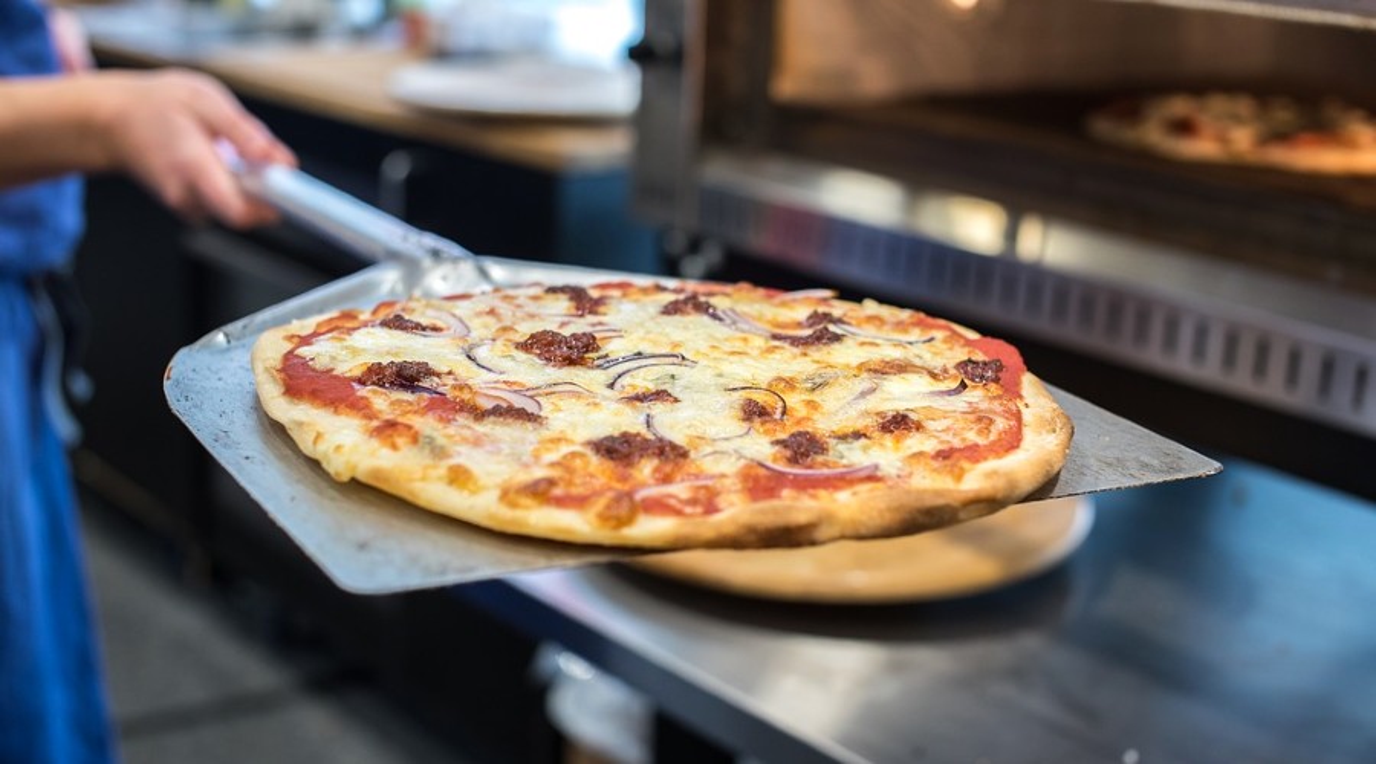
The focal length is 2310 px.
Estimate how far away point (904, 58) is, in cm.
154.3
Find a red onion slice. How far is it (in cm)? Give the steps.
Position in the image: (820, 471)
Edges: (751, 460), (876, 471)
Apparent size = sqrt((876 - 751)^2 + (471 - 460)^2) = 125 px
Actual size ≈ 5.0 cm
Depth = focal length * actual size / apparent size = 2310 * 5.0 / 125 = 92.4 cm
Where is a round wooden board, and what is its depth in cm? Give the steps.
Position in the image: (898, 561)
Edges: (636, 566), (1086, 534)
Apparent size = sqrt((1086 - 636)^2 + (566 - 534)^2) = 451 px
Actual size ≈ 24.2 cm
Depth = focal length * actual size / apparent size = 2310 * 24.2 / 451 = 124.0 cm
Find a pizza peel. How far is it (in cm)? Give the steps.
Position in the image: (439, 541)
Edges: (164, 388), (1211, 472)
Apparent size = sqrt((1211 - 164)^2 + (472 - 388)^2) = 1050 px
Actual size ≈ 42.3 cm
Depth = focal length * actual size / apparent size = 2310 * 42.3 / 1050 = 93.1 cm
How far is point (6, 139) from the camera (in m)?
1.370
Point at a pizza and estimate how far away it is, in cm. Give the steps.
Position in the image: (668, 410)
Edges: (259, 391), (1066, 434)
Apparent size = sqrt((1066 - 259)^2 + (434 - 391)^2) = 808 px
Actual size ≈ 33.7 cm
Depth = focal length * actual size / apparent size = 2310 * 33.7 / 808 = 96.3 cm
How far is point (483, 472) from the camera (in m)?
0.906
